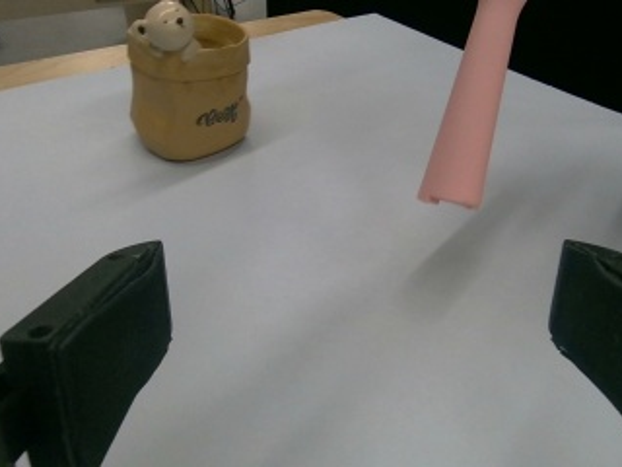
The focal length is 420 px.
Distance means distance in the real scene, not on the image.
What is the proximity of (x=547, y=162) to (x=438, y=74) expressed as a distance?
177 mm

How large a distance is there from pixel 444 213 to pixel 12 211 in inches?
10.81

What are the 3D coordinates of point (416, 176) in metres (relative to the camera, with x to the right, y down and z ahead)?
(0.082, -0.045, 0.327)

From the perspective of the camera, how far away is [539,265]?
0.884ft

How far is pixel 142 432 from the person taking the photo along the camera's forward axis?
0.553 feet

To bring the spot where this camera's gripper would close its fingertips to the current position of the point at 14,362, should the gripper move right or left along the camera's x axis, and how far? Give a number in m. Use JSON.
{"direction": "left", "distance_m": 0.051}

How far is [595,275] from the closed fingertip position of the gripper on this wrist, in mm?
56

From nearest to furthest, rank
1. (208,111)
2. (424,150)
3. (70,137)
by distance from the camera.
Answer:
(208,111) < (70,137) < (424,150)

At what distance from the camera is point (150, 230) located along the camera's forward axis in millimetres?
251

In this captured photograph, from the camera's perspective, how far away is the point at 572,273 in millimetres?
85

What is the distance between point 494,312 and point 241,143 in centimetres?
21.7

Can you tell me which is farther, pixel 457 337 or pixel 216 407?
pixel 457 337

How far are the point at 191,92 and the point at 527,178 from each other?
268mm

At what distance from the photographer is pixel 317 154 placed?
33.1cm

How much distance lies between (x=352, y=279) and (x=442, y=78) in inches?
13.17

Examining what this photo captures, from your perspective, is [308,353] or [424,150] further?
[424,150]

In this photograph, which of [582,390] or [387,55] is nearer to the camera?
[582,390]

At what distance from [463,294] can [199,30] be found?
0.259 m

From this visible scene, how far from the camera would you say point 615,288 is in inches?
2.97

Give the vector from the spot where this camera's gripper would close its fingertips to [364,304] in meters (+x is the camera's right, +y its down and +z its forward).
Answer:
(0.019, 0.031, 0.116)

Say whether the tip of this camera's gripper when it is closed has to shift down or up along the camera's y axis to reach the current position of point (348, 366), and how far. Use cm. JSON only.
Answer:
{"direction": "down", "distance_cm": 5.6}

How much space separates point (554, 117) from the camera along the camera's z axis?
43.8cm

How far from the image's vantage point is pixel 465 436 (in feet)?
0.602

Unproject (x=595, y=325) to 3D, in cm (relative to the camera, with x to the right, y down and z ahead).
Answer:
(5.5, 1.8, 8.0)

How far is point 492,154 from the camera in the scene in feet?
1.197

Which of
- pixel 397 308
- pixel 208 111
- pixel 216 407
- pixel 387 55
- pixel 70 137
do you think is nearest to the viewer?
pixel 216 407

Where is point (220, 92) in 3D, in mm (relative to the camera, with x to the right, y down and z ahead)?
(-60, -94, 282)
